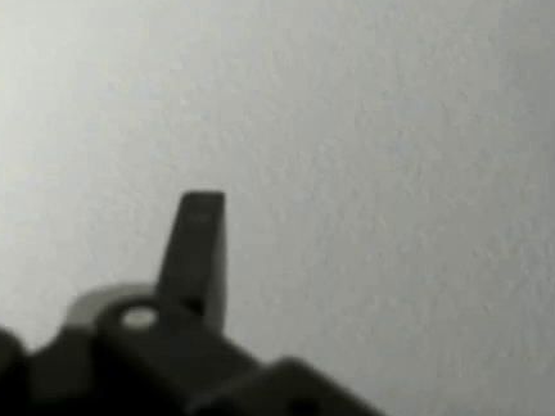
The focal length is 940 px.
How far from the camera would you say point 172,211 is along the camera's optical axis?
1.622 ft

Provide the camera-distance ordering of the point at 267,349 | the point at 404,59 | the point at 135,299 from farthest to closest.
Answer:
the point at 404,59, the point at 267,349, the point at 135,299

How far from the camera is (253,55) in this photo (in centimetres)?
52.5

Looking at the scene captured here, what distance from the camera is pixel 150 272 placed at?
48.0 cm

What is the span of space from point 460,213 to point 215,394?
1.031 ft

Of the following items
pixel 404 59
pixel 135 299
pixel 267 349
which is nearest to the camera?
pixel 135 299

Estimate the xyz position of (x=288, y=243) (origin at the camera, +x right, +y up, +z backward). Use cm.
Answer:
(0.5, -1.6, -44.1)

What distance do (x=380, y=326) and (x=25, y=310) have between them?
21.7 centimetres

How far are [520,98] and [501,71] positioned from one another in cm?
2.0

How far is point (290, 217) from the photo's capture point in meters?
0.449

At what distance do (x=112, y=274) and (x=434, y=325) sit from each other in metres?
0.187

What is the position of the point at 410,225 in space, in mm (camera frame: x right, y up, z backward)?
(58, -7, -410)

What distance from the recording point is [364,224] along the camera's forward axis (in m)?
0.423

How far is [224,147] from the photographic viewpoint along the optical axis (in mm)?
499

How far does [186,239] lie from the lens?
13.9cm

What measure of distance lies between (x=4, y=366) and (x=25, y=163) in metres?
0.500

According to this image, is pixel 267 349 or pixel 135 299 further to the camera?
pixel 267 349

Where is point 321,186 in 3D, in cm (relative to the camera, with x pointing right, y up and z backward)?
(2.1, 1.1, -44.8)

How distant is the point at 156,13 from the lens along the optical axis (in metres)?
0.600

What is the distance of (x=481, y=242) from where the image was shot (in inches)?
15.21

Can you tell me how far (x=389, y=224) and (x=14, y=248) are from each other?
9.48 inches
